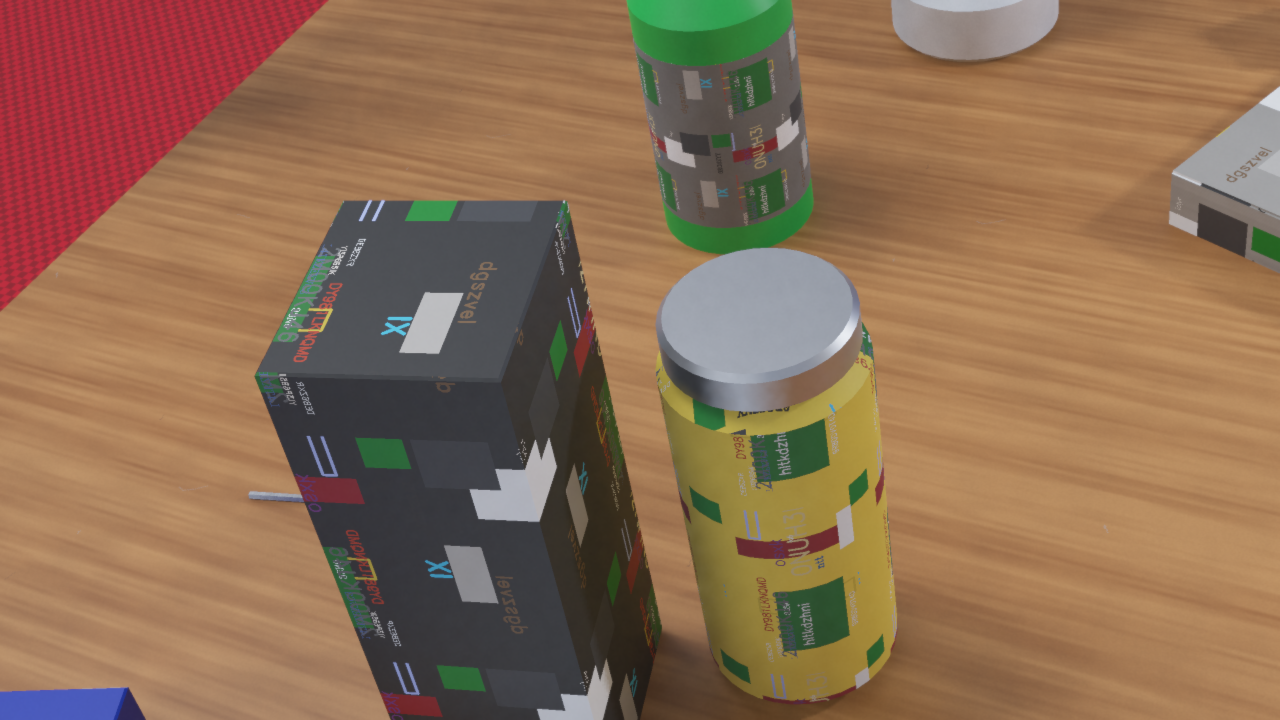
Prompt: Camera-to-jar seen at (780, 471) range in centimeters?
Response: 53.7 cm

Prompt: how far away is the box seen at (466, 462) from the camera in this shot
(in centimeters)
Response: 49.5 cm

Prompt: Say the depth of point (590, 253). (in centimeters)
Response: 82.0 cm

Prompt: Looking at this photo, what's the depth of point (753, 571) in centimeters?
Response: 56.9 cm

Prompt: the depth at point (759, 122) in centimeters?
Response: 76.1 cm

Prompt: If I'm looking through this camera, how far away is point (749, 162) in centimeters?
Response: 77.2 cm

Prompt: Out of point (450, 560) and point (636, 440), which is closer in?
Response: point (450, 560)

